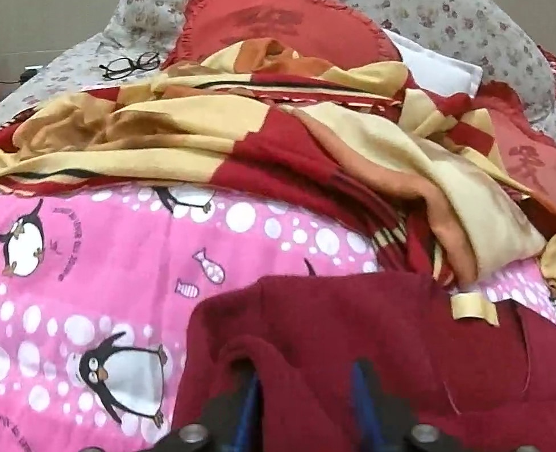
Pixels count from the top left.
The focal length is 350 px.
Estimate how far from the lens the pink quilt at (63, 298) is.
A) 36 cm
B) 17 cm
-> B) 17 cm
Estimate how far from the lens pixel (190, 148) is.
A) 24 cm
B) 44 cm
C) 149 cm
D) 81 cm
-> A) 24 cm
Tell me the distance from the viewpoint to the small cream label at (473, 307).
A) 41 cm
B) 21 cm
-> B) 21 cm
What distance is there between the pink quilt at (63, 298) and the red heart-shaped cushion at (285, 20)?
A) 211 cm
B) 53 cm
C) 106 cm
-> B) 53 cm
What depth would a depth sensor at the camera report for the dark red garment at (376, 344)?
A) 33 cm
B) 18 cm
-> B) 18 cm
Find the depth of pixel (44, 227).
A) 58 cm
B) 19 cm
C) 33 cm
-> B) 19 cm
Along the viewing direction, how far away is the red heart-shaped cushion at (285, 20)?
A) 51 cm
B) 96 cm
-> A) 51 cm
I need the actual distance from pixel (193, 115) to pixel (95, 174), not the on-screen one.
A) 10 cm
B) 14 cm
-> A) 10 cm
